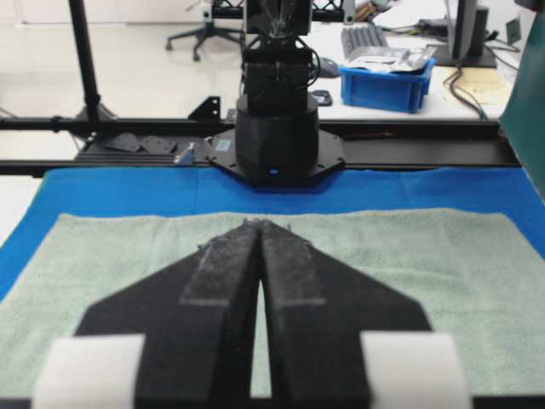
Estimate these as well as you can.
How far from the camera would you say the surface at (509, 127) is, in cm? about 86.8 cm
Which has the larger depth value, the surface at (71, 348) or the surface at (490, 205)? the surface at (490, 205)
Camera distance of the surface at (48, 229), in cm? about 66.5 cm
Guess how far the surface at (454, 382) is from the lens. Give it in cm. about 7.8 cm
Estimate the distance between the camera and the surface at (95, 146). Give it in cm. about 86.3 cm
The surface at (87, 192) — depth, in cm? about 74.2 cm
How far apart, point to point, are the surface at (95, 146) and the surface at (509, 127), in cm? about 64.9 cm
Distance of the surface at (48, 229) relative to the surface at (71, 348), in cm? about 63.3 cm
